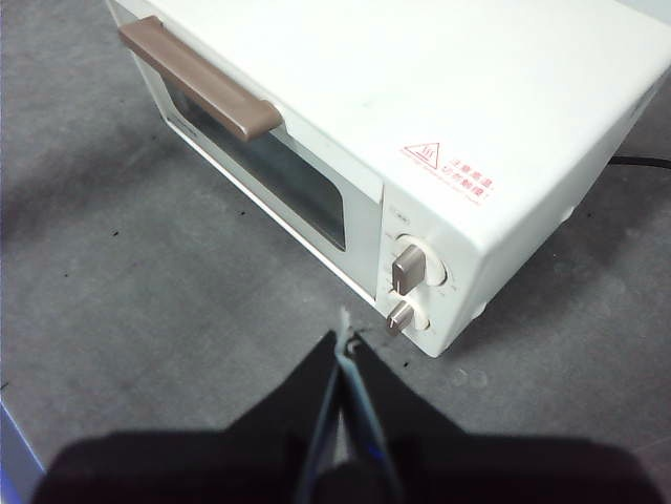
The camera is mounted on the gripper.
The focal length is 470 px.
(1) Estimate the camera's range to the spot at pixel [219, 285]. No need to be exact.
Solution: It's 17 inches away.
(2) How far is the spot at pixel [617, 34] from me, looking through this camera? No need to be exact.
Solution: Roughly 11 inches.
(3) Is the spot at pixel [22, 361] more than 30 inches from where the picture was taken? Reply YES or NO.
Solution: NO
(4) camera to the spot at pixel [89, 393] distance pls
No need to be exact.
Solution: It's roughly 15 inches from the lens.
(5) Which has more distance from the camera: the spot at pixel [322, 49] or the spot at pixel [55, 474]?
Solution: That would be the spot at pixel [322, 49].
